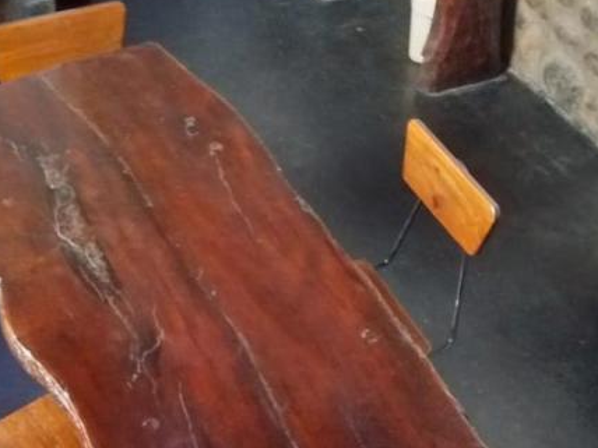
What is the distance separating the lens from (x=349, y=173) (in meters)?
3.86

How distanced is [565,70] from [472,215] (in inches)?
63.3

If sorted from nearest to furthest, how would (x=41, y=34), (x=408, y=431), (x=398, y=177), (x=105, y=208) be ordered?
1. (x=408, y=431)
2. (x=105, y=208)
3. (x=41, y=34)
4. (x=398, y=177)

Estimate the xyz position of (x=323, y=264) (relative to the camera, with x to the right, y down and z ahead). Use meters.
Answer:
(0.05, 0.08, 2.38)

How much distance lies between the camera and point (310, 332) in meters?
2.23

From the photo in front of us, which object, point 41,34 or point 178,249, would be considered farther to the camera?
point 41,34

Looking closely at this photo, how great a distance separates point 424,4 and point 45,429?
228 cm

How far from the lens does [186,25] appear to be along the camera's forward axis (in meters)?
4.48

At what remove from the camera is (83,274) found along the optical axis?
91.6 inches

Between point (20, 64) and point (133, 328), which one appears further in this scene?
point (20, 64)

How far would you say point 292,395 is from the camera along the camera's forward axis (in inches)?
83.4

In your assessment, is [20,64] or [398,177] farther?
[398,177]

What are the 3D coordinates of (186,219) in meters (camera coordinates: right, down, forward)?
(-0.23, -0.01, 2.46)

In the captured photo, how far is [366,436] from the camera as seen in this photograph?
2.07 metres

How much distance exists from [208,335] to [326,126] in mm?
1934

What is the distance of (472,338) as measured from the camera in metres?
3.32

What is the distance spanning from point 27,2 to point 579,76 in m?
1.89

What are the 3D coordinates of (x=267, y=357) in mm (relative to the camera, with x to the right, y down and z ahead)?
(-56, 242, 2180)

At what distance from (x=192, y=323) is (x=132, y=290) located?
142 mm

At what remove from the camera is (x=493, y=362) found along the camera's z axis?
3.25m

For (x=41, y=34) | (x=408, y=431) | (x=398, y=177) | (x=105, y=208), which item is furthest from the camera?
(x=398, y=177)

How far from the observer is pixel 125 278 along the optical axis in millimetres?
2320

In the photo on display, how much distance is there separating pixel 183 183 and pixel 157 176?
0.06 m
